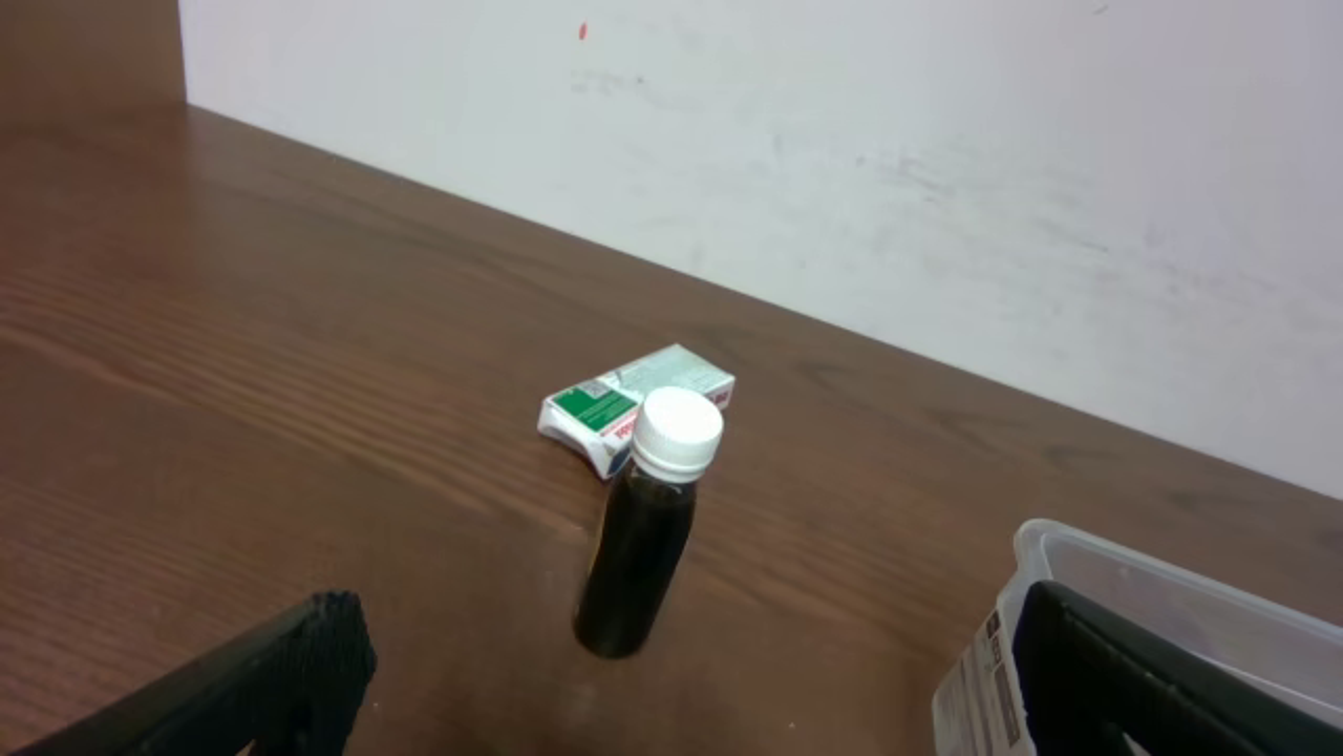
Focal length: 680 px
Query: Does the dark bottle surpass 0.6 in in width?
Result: Yes.
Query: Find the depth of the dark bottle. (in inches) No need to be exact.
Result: 9 in.
